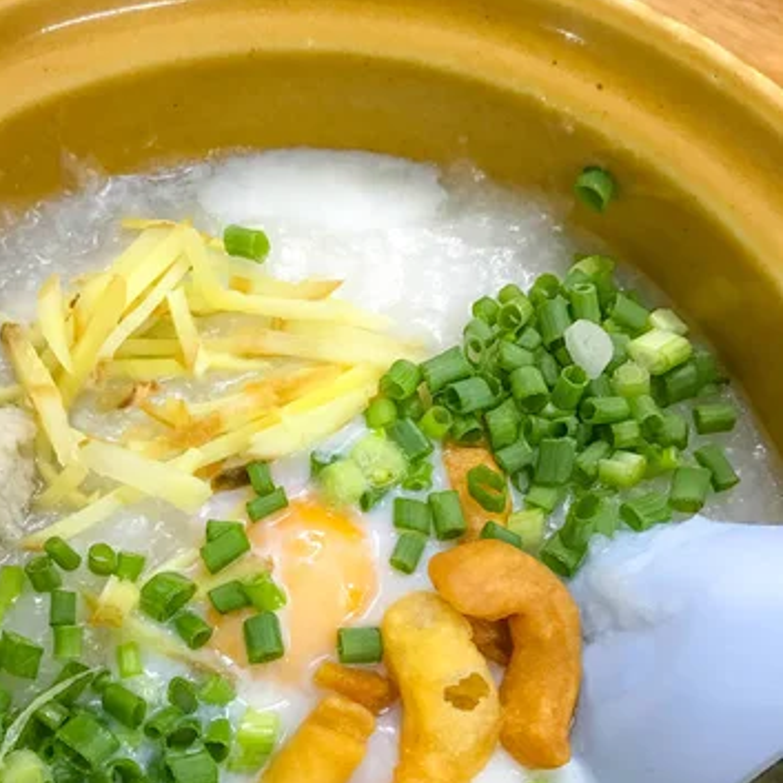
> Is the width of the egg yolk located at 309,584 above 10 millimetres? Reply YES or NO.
YES
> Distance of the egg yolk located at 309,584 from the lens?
29.8 centimetres
